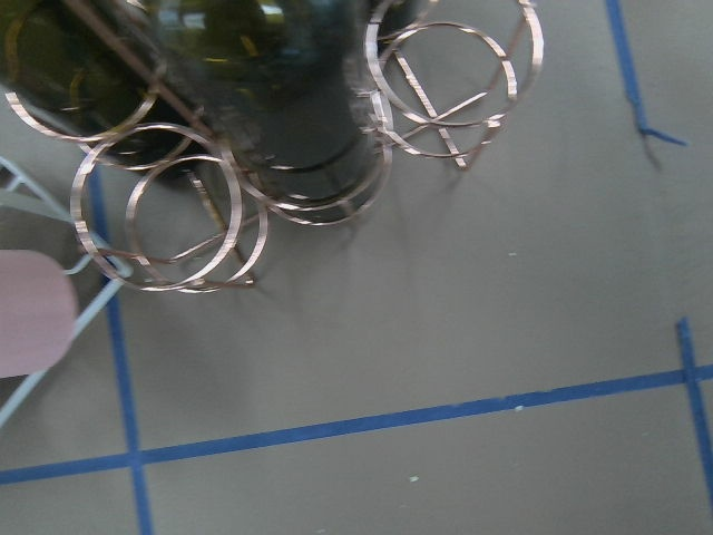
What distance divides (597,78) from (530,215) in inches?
4.42

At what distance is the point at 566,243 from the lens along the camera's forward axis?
0.371 metres

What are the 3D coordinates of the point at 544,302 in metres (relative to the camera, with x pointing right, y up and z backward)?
(0.133, -0.023, -0.369)

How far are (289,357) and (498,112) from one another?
235 mm

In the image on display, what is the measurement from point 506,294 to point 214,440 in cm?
23.4

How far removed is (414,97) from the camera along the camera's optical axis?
381mm

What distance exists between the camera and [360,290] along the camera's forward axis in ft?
1.230

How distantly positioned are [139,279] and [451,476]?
0.266 m

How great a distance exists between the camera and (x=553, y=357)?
367 millimetres

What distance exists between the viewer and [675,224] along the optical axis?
36.9cm

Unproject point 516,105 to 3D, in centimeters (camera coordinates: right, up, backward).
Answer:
(11.6, 12.1, -37.9)

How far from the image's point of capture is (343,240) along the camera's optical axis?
0.377 metres

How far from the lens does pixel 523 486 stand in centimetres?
36.2

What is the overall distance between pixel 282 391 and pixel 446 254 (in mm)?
154

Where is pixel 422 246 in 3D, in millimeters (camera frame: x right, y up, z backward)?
(48, 17, -375)

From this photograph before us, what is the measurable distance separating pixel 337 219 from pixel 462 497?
0.214 m

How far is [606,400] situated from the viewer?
0.364 metres

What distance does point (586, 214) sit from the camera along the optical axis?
372 millimetres
